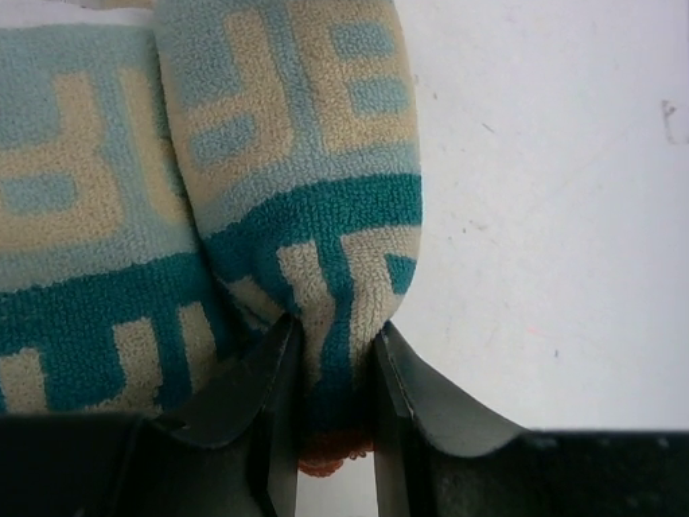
(1) What is the depth value of the printed towel @ [291, 84]?
Solution: 5.0 inches
(2) Estimate the true distance between the printed towel @ [291, 84] and pixel [242, 203].
Solution: 1.2 inches
(3) is pixel [448, 243] nearer to camera compared to pixel [324, 322]
Solution: no
(4) Looking at this photo, is pixel [477, 88] or pixel [242, 203] farther from where the picture was taken?
Solution: pixel [477, 88]
